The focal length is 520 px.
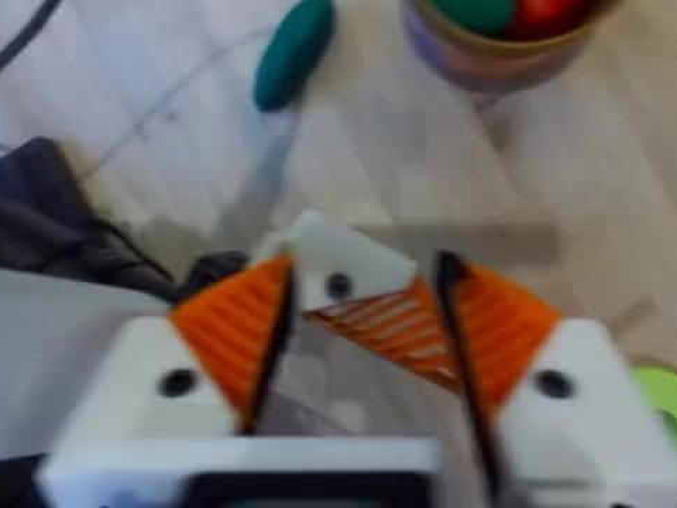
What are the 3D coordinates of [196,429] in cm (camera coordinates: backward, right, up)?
(-12.3, -3.3, -4.1)

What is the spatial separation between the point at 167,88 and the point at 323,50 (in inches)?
4.85

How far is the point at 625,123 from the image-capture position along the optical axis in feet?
1.183

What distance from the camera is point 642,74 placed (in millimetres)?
358

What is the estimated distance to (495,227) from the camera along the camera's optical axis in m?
0.373

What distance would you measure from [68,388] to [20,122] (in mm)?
322

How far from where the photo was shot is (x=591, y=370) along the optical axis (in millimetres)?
107

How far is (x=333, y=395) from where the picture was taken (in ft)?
1.282

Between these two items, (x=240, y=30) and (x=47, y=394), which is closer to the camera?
(x=47, y=394)

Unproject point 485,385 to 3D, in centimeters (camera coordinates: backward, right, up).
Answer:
(-10.7, 3.1, -2.8)

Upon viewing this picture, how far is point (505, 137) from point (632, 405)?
0.302 m

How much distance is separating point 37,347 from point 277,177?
249 mm

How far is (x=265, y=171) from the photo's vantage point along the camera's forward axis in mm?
390

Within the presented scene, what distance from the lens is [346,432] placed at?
392 mm

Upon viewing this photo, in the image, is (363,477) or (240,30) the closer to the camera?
(363,477)

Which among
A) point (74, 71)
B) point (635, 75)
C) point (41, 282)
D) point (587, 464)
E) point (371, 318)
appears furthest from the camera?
point (74, 71)

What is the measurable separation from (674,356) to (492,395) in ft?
1.104

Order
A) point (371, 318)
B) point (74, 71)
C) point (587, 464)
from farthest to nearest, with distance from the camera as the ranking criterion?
point (74, 71) > point (371, 318) > point (587, 464)

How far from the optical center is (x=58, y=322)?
0.539ft

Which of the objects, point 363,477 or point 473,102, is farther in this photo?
point 473,102

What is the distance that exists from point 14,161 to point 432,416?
371 millimetres

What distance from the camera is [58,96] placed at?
1.330 feet

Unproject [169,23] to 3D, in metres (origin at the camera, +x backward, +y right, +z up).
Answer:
(-0.393, -0.128, 0.176)
